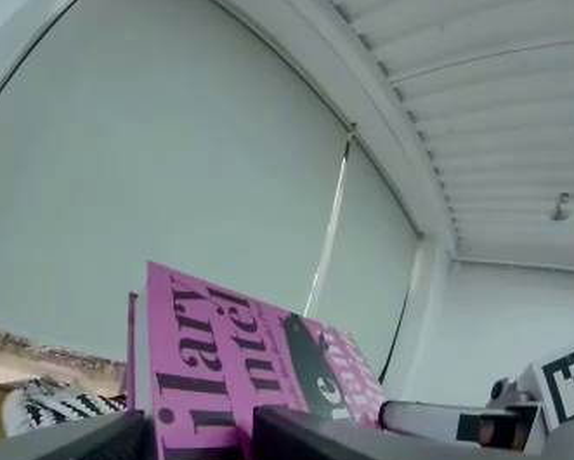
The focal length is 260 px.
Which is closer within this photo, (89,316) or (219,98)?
(89,316)

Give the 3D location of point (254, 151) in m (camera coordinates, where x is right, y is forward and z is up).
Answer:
(-0.144, 1.262, 0.375)

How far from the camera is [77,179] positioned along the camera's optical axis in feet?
2.224

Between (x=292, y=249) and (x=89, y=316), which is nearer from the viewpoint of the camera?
(x=89, y=316)

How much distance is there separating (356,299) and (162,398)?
78.51 inches

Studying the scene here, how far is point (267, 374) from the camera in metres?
0.118

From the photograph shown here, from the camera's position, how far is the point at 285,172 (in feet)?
4.631

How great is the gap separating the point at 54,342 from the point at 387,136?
7.780ft

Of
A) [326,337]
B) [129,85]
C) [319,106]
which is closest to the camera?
[326,337]

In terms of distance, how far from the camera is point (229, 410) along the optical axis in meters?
0.091

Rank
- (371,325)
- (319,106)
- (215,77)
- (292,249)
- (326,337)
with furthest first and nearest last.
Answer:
(371,325), (319,106), (292,249), (215,77), (326,337)

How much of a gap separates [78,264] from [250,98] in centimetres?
109.7

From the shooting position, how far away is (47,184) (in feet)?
1.984

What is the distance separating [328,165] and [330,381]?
1665 millimetres

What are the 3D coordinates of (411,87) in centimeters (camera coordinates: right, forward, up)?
(94.6, 190.4, 103.7)

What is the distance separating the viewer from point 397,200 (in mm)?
2605

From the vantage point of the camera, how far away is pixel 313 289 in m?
1.545

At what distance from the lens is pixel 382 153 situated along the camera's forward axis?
2.213 m

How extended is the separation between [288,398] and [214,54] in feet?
4.643

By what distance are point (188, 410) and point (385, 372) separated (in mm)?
3079

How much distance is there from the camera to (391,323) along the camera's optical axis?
8.392 feet

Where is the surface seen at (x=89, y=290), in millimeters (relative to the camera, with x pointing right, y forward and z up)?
(-636, 671, -182)

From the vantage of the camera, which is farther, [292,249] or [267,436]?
[292,249]
